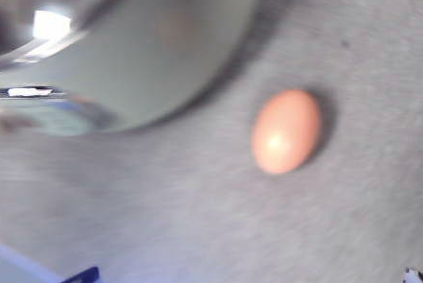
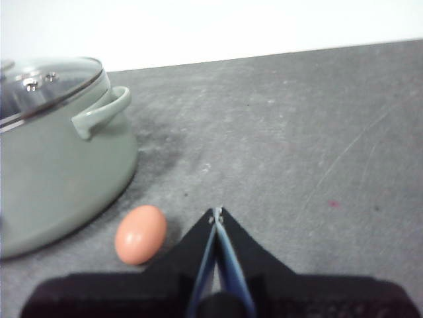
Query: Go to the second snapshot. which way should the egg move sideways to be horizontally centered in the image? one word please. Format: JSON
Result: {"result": "right"}
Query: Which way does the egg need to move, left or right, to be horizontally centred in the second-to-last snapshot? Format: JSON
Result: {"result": "left"}
